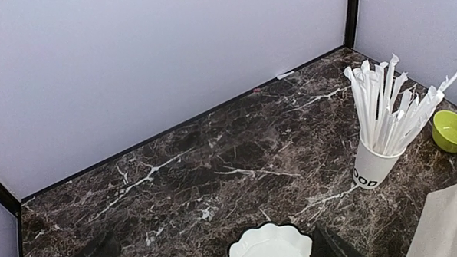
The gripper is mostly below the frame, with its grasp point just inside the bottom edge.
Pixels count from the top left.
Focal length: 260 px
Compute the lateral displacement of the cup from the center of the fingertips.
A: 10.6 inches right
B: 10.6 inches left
A: 10.6 inches right
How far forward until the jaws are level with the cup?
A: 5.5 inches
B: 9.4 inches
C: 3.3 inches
B: 9.4 inches
